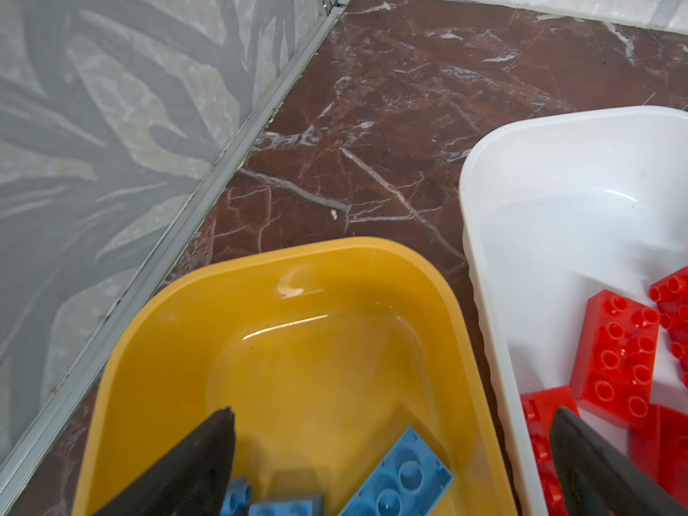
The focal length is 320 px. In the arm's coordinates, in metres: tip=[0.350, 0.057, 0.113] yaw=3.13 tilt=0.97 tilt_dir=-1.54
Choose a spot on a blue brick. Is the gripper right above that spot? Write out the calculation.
Blue brick: pixel (404, 488)
Where the gripper would land: (399, 432)
Gap right in the picture ≈ 0.003 m
Gap up in the picture ≈ -0.023 m
Picture right, in the arm's axes = (cos(yaw), sin(yaw)) = (cos(3.13), sin(3.13)) = (-1.000, 0.012)
Picture up, in the arm's axes = (-sin(yaw), cos(yaw)) = (-0.012, -1.000)
Move = gap right × picture right + gap up × picture up = 0.003 × (-1.000, 0.012) + (-0.023) × (-0.012, -1.000) = (-0.003, 0.023) m
Target = tip + move = (0.350, 0.057) + (-0.003, 0.023) = (0.347, 0.080) m
Length of the move = √((-0.003)² + 0.023²) = 0.023 m
Lined up (within 0.02 m)? 0.023 ≥ 0.02, so no
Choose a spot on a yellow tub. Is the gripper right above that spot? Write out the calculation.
Yellow tub: pixel (319, 336)
Where the gripper would land: (399, 432)
Gap right in the picture ≈ -0.051 m
Gap up in the picture ≈ 0.051 m
Picture right, in the arm's axes = (cos(yaw), sin(yaw)) = (cos(3.13), sin(3.13)) = (-1.000, 0.012)
Picture up, in the arm's axes = (-sin(yaw), cos(yaw)) = (-0.012, -1.000)
Move = gap right × picture right + gap up × picture up = -0.051 × (-1.000, 0.012) + 0.051 × (-0.012, -1.000) = (0.050, -0.052) m
Target = tip + move = (0.350, 0.057) + (0.050, -0.052) = (0.400, 0.005) m
Length of the move = √(0.050² + (-0.052)²) = 0.072 m
Lined up (within 0.02 m)? 0.072 ≥ 0.02, so no
